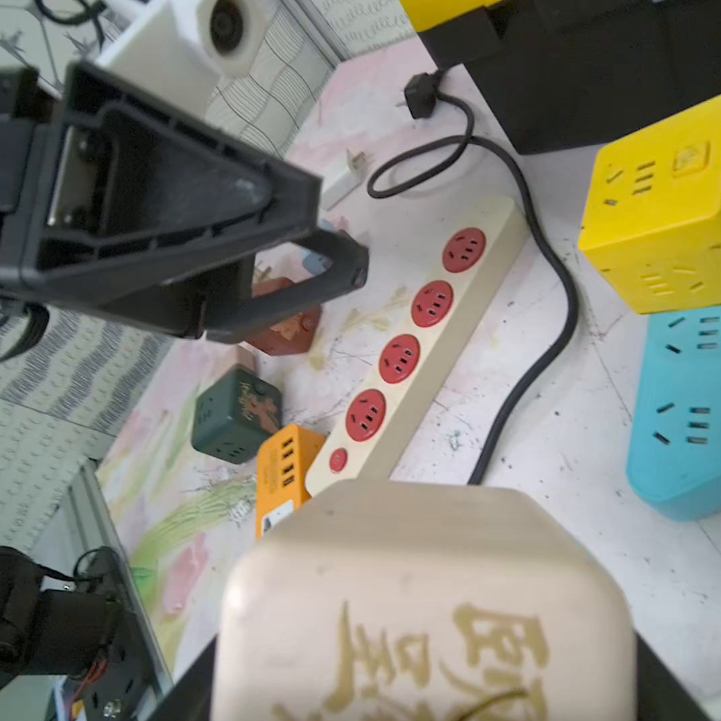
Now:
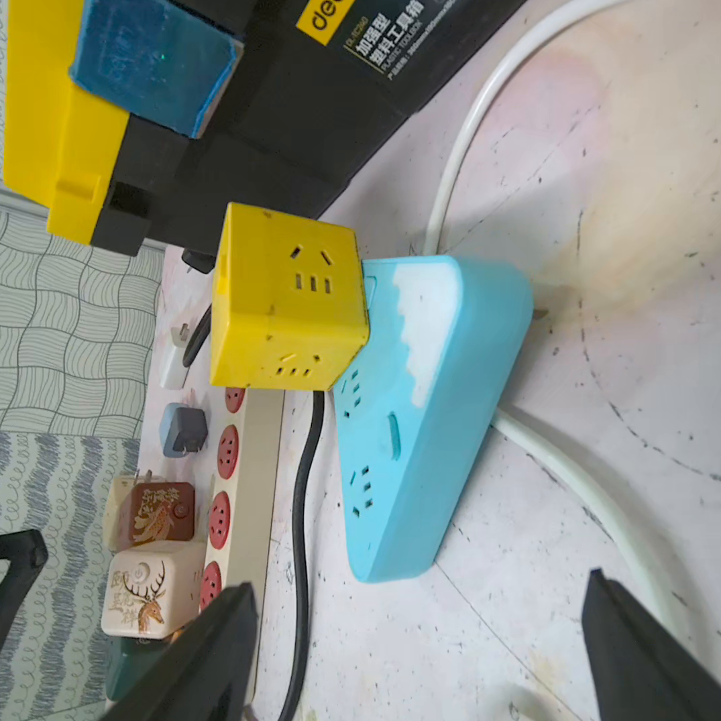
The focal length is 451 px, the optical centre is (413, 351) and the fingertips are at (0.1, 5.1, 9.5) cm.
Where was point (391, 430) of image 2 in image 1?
out of view
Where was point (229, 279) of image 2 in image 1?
out of view
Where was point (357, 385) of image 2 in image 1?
[710, 331]
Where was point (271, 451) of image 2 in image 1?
[469, 327]
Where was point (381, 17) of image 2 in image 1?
out of view
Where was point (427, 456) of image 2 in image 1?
out of view
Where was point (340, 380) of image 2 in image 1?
[673, 314]
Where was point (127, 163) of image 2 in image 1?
out of view
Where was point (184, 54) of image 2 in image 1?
out of view
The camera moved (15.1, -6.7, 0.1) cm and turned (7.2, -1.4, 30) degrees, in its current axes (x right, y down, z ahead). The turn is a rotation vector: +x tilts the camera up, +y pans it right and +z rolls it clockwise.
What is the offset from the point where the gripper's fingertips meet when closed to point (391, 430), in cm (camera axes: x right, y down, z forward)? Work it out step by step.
Match in image 1: out of view, so can't triangulate
Estimated depth ≈ 16.9 cm
Right of the camera ≈ -0.8 cm
Down from the camera ≈ 2.8 cm
From the fingertips = (right, down, depth) − fingertips = (-0.8, 2.8, 16.9) − (0.1, 5.1, 9.5) = (-0.9, -2.3, 7.4) cm
If I closed now, would that point be between the fingertips? no
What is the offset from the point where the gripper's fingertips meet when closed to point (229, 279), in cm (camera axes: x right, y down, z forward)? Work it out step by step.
Match in image 1: out of view, so can't triangulate
Estimated depth ≈ 17.5 cm
Right of the camera ≈ -7.1 cm
Down from the camera ≈ -2.6 cm
From the fingertips = (right, down, depth) − fingertips = (-7.1, -2.6, 17.5) − (0.1, 5.1, 9.5) = (-7.2, -7.7, 8.0) cm
If I closed now, would that point be between the fingertips? no
